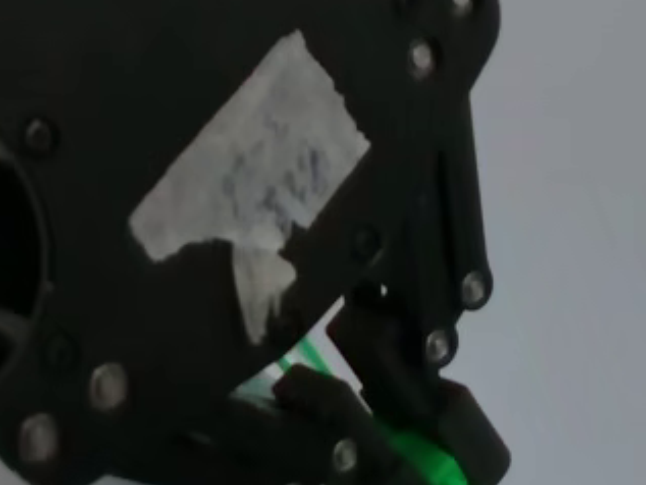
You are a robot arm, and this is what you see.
Q: Please compute the straight-line distance between the spot at [640, 60] and the spot at [565, 78]. In m, please.
A: Around 0.026 metres.
Q: Check: the spot at [555, 437] nearer than 0.5 metres to camera?
A: yes
Q: Camera distance of the spot at [563, 300], in m?
A: Roughly 0.418 metres.
Q: If I drew a straight line from the spot at [589, 98] to the spot at [563, 300], how long would it be, in m?
A: It comes to 0.067 metres.
